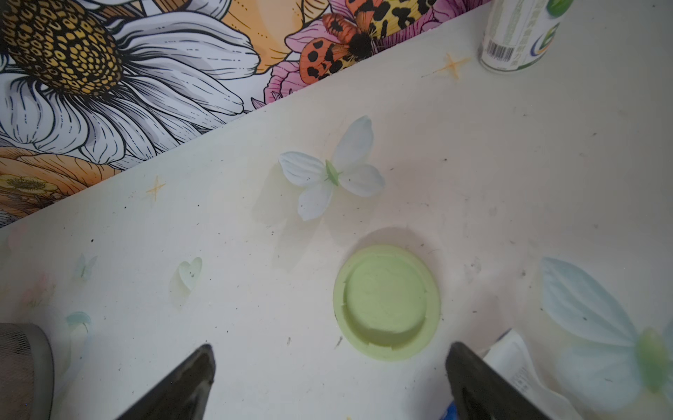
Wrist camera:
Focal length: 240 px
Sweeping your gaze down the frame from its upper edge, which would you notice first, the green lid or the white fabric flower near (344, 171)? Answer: the white fabric flower
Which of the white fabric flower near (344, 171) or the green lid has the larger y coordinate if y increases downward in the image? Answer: the green lid
